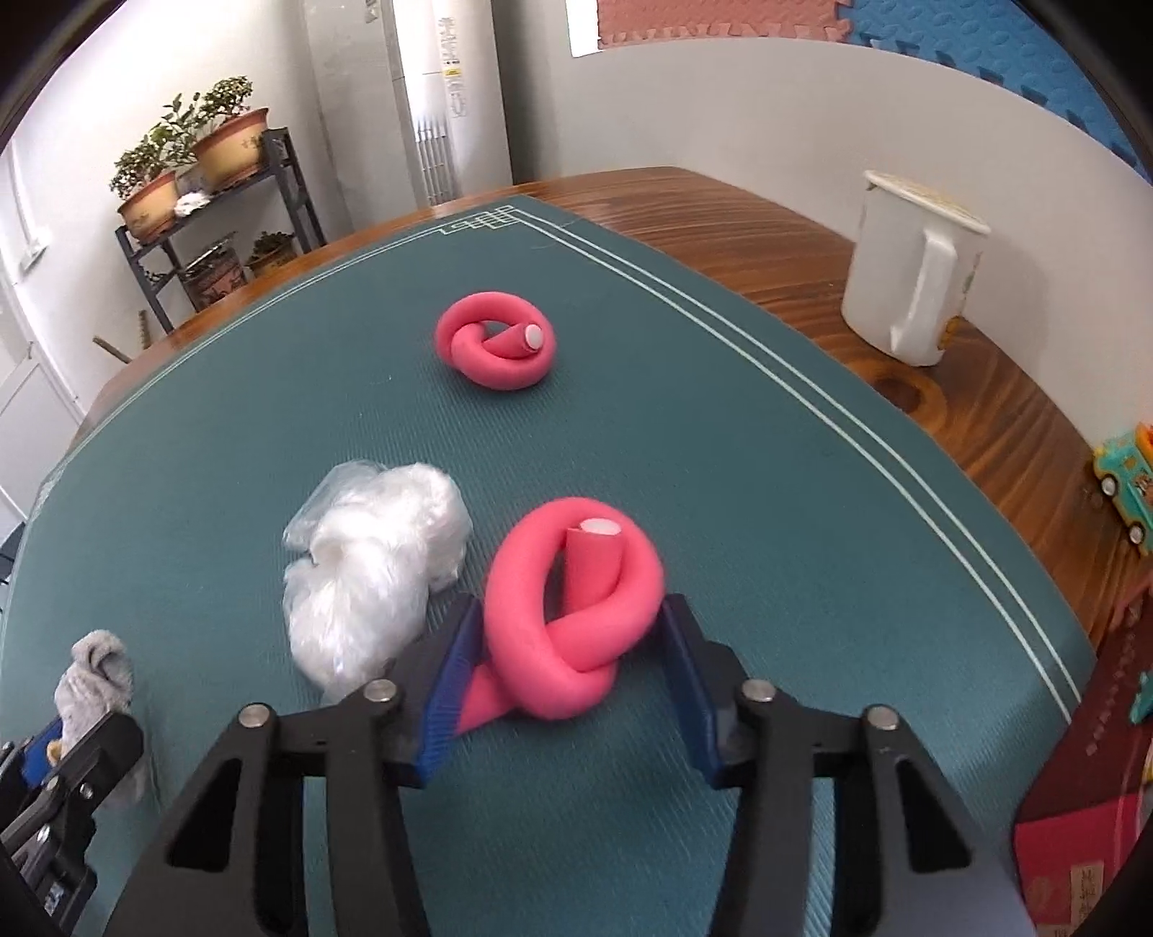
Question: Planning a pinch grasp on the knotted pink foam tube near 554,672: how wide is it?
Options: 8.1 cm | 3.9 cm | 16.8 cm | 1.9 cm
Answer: 3.9 cm

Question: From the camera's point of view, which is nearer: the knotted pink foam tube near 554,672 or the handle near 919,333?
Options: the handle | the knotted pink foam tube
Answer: the knotted pink foam tube

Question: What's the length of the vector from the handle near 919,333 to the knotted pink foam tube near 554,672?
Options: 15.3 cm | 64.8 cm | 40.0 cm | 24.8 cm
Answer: 24.8 cm

